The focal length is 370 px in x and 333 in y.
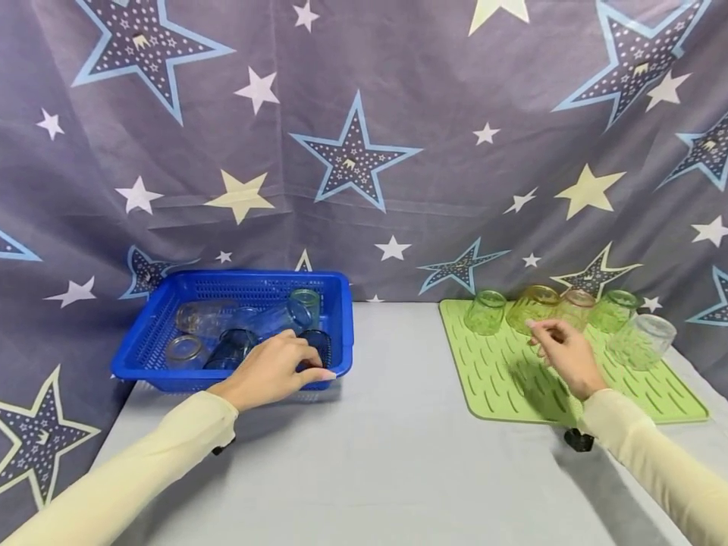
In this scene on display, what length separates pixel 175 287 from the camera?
0.695m

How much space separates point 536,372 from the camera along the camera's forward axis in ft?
2.241

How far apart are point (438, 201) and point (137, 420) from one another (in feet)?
2.022

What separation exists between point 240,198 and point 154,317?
27.5cm

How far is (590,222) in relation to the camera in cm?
69.8

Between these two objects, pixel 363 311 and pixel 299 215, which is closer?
pixel 299 215

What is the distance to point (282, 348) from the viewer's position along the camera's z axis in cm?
47.0

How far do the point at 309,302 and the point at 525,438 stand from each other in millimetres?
433

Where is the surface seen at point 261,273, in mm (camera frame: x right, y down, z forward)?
(-206, 2, 734)

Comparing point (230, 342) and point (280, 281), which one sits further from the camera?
point (280, 281)

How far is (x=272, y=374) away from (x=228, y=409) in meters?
0.064

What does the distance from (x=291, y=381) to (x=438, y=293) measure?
1.507ft

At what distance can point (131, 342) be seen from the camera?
0.548m

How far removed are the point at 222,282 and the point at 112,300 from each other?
0.682 ft

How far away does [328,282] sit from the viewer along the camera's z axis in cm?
73.6

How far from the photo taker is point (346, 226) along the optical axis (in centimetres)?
66.1

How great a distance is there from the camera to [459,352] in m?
0.712

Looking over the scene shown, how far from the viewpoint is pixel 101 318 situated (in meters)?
0.543

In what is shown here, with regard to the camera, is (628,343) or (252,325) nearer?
(252,325)

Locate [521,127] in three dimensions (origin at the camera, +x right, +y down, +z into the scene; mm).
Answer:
(216, -221, 512)

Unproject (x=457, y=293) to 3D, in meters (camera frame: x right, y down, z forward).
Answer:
(0.208, 0.049, 0.826)
